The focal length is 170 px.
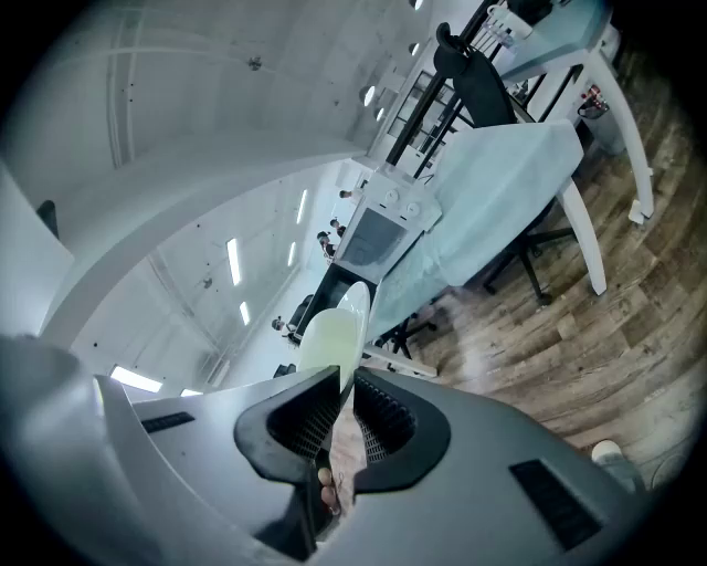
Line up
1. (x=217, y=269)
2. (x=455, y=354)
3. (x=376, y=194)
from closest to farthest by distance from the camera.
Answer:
(x=376, y=194)
(x=455, y=354)
(x=217, y=269)

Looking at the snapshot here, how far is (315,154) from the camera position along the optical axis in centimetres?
245.4

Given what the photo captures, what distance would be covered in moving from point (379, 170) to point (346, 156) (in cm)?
446.2

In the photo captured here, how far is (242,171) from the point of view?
1252mm

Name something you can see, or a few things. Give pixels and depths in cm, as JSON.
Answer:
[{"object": "boxy white appliance", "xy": [381, 236], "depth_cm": 60.9}]

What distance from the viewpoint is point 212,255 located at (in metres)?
2.924

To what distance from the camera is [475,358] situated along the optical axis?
2.693 feet

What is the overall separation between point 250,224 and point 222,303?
2.145m

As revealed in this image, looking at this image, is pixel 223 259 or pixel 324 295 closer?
pixel 324 295

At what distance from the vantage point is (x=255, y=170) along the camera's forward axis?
1396mm

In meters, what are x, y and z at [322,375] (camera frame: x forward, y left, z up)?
(0.091, 0.018, -0.054)

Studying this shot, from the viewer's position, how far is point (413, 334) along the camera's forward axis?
142.6 cm

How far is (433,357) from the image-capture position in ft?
3.820

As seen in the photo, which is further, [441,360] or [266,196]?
[266,196]

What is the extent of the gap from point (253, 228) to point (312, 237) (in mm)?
2076

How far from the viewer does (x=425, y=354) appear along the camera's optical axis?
126.4 cm

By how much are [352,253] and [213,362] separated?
18.527 feet

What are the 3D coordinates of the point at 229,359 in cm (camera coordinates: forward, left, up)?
(416.8, 373.9, -232.7)
